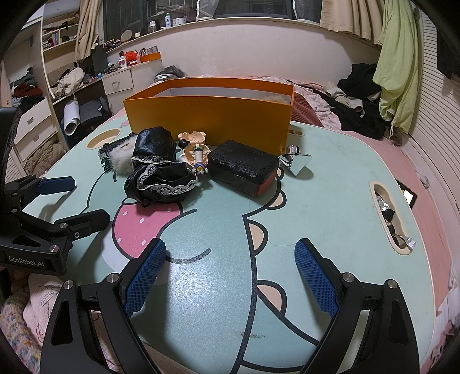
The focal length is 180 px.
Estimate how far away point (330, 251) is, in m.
0.12
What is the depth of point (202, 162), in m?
0.16
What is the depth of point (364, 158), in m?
0.21
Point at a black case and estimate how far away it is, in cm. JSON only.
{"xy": [244, 170], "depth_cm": 14.0}
